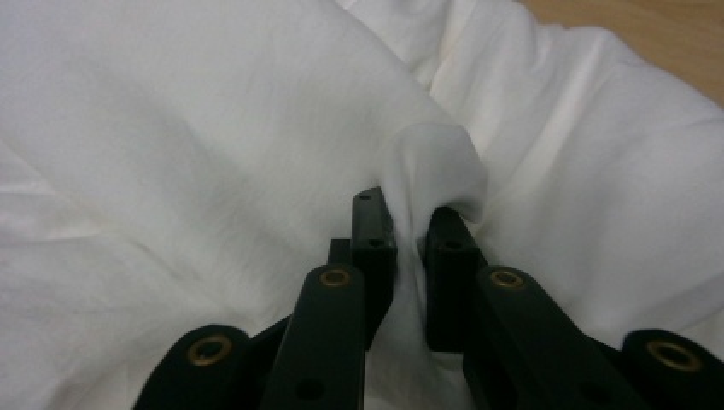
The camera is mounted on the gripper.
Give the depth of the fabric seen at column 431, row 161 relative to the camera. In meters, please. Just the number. 0.098
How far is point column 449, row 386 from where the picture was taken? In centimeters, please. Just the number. 8.2
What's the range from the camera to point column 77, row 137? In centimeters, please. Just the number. 15.3
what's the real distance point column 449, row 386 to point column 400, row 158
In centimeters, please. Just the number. 5.7
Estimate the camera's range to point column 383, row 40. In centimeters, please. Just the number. 15.8
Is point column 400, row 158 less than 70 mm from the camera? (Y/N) N
